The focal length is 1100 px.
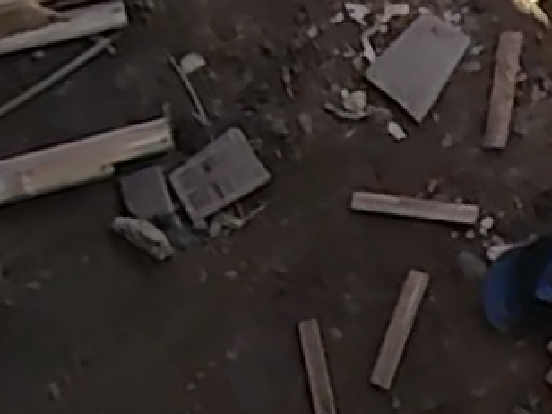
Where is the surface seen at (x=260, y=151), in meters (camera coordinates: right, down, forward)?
(-0.018, -0.066, 1.312)

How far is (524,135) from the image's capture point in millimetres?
1259

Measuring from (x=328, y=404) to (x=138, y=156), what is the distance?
1.188ft

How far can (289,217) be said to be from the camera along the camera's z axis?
127.4 centimetres

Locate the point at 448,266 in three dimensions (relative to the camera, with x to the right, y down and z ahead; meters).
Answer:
(0.195, 0.067, 1.235)

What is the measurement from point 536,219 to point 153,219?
0.44m

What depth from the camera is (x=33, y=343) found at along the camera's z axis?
1.25m

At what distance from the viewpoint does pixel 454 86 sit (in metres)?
1.29

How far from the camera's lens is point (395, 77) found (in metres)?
1.30

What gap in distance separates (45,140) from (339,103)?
0.35 m

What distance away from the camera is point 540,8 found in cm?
131.2

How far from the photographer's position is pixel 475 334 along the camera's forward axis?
1.21m

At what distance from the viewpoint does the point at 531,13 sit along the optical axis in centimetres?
131.2

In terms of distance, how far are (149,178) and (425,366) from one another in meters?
0.39

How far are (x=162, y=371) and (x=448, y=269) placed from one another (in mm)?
337

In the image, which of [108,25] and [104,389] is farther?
[108,25]

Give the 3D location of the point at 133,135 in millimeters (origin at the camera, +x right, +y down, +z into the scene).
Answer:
(-164, -83, 1297)

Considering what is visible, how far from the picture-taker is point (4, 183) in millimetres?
1275

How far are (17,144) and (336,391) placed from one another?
1.537ft
